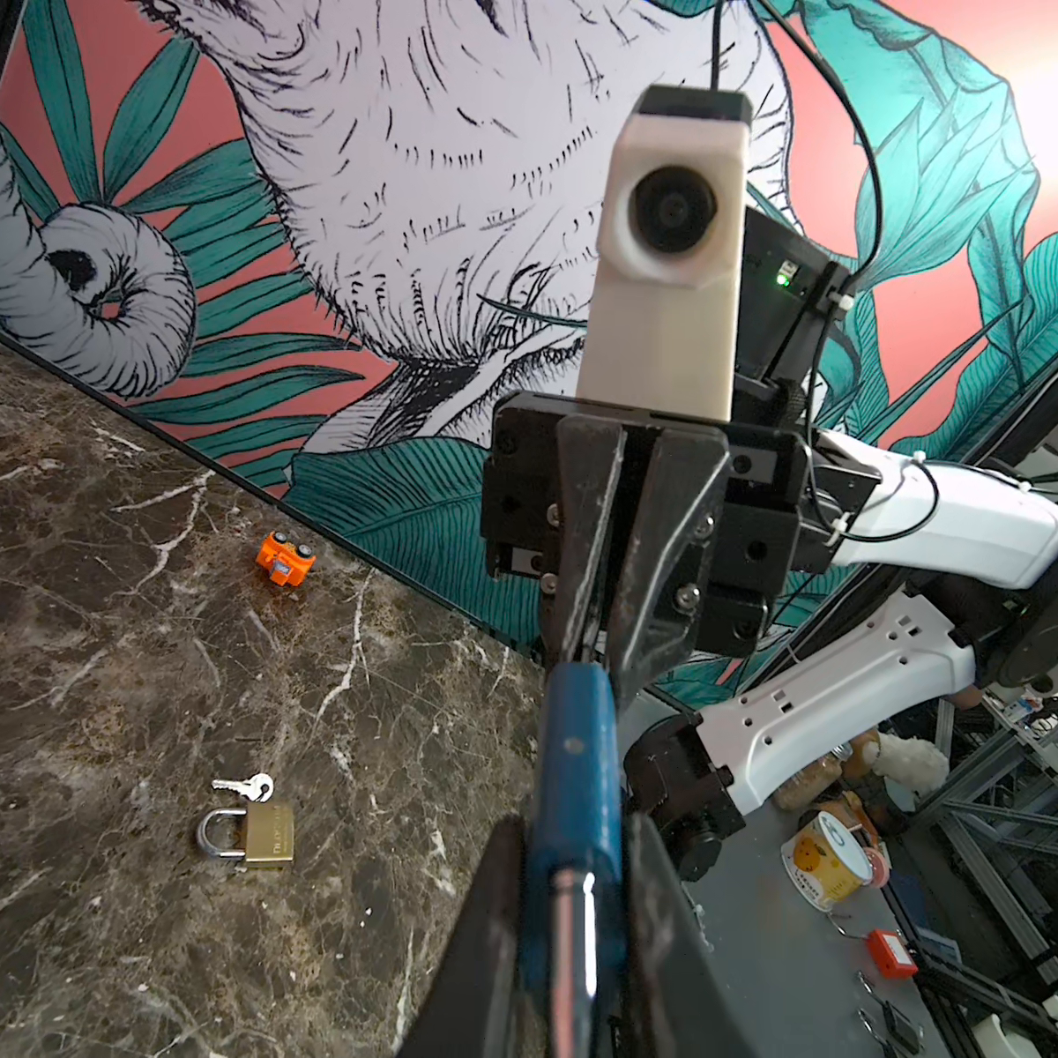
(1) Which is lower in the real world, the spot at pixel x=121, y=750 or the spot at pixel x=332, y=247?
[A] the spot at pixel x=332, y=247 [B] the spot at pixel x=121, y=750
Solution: B
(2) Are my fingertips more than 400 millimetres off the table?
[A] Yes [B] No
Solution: B
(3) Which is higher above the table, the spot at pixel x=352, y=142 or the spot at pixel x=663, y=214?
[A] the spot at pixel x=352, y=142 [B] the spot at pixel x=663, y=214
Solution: B
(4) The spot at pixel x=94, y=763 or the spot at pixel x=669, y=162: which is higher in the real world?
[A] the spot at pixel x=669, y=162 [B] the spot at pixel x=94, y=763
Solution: A
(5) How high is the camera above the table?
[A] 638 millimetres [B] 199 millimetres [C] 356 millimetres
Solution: C
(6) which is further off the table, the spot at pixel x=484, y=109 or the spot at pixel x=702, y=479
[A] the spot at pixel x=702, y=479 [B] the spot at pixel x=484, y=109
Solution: B
